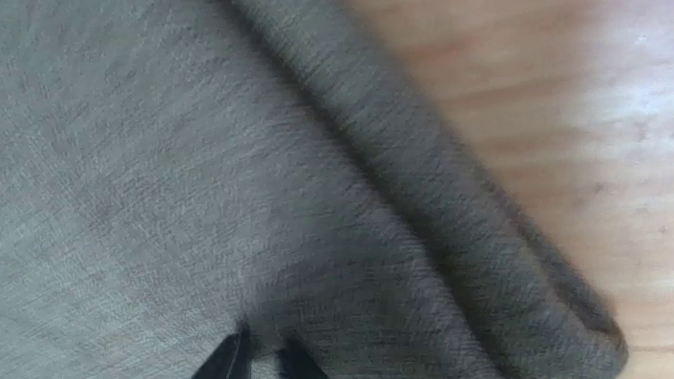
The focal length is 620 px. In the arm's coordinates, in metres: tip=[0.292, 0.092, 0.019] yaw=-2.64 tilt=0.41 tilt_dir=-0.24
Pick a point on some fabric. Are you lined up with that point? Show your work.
Fabric: pixel (67, 149)
Spot straight below the gripper: (271, 350)
Error right in the picture ≈ -0.046 m
Error up in the picture ≈ 0.047 m
Picture right, in the arm's axes = (cos(yaw), sin(yaw)) = (cos(-2.64), sin(-2.64)) = (-0.877, -0.481)
Picture up, in the arm's axes = (-sin(yaw), cos(yaw)) = (0.481, -0.877)
Move = error right × picture right + error up × picture up = -0.046 × (-0.877, -0.481) + 0.047 × (0.481, -0.877) = (0.063, -0.019) m
Target = tip + move = (0.292, 0.092) + (0.063, -0.019) = (0.355, 0.073) m
Distance to move = √(0.063² + (-0.019)²) = 0.066 m
Lined up (within 0.02 m)? 0.066 ≥ 0.02, so no
